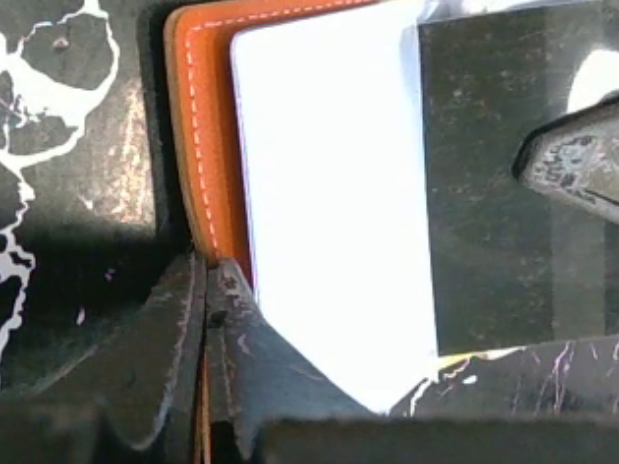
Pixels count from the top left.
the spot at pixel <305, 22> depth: 14.9 cm
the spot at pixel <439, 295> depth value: 19.1 cm
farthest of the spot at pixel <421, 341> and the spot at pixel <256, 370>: the spot at pixel <421, 341>
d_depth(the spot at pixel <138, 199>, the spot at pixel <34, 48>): 2.1 cm
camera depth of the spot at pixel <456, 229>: 18.7 cm
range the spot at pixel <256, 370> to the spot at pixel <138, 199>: 6.0 cm
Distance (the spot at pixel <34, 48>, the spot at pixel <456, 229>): 10.9 cm
